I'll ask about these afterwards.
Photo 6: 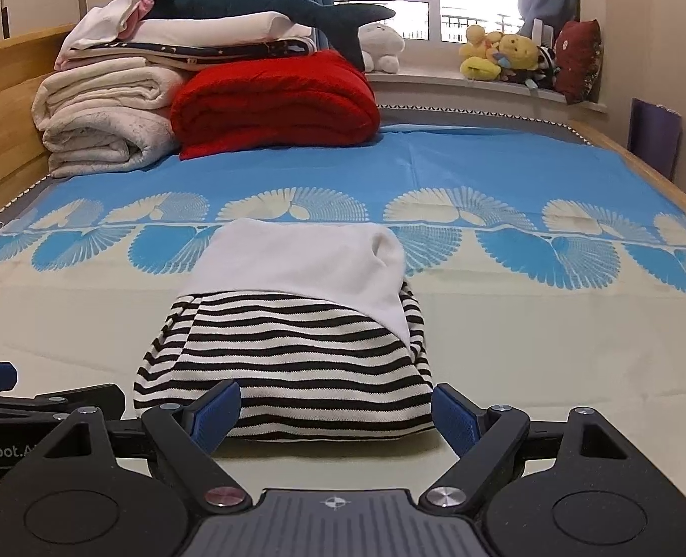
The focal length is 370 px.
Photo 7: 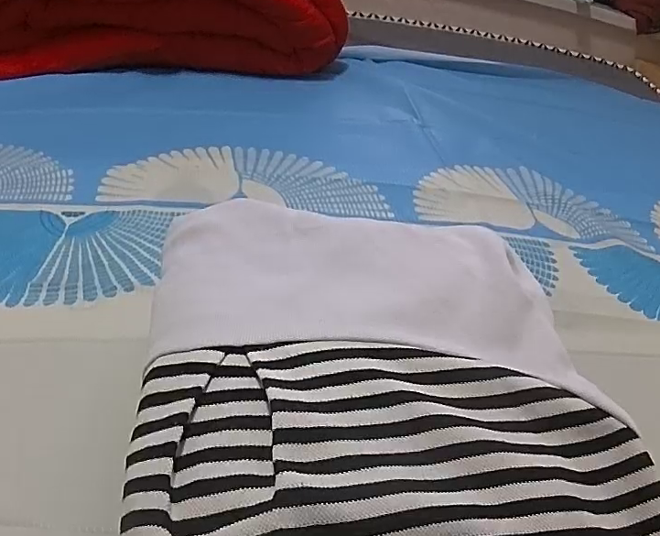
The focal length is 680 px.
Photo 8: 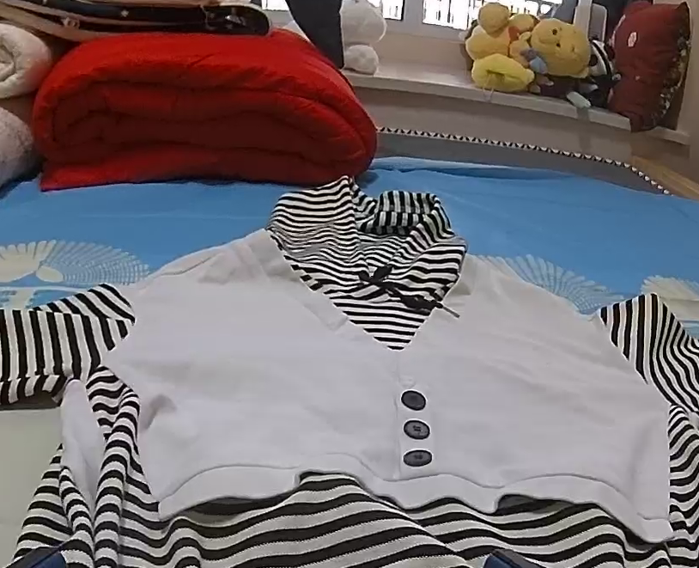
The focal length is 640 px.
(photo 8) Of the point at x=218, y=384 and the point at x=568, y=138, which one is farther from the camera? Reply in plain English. My answer is the point at x=568, y=138.
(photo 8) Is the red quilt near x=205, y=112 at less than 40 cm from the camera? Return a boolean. False
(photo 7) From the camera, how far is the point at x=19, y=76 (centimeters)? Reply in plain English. The camera is 90.6 cm from the point at x=19, y=76.
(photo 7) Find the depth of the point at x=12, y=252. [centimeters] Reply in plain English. I'd estimate 52.3 cm.
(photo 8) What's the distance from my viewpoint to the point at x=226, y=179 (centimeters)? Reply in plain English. 108.1 cm.
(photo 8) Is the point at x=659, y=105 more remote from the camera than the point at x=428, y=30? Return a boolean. False
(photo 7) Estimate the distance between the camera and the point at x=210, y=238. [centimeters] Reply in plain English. Depth: 41.7 cm.
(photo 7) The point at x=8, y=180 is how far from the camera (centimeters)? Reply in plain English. 63.6 cm, roughly.
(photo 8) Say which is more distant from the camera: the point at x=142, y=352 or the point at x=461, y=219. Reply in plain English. The point at x=461, y=219 is further away.
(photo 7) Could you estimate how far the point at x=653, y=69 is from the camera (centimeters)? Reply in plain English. 147.2 cm from the camera.
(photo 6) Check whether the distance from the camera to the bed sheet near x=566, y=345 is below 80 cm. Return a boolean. True
